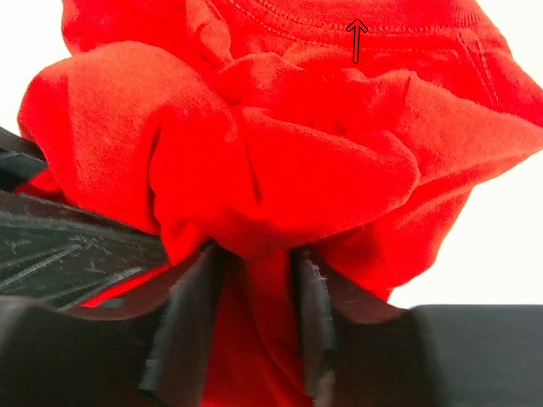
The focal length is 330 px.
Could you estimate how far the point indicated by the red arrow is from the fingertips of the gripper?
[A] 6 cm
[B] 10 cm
B

